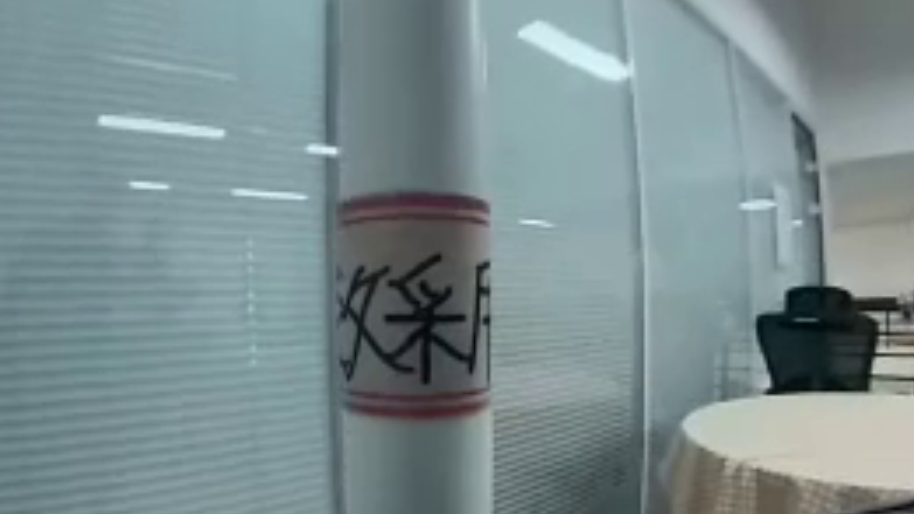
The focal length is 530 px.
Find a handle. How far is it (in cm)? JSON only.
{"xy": [411, 120], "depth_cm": 7.7}
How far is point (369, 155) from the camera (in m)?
0.08
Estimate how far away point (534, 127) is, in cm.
128.8
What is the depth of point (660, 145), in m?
1.68
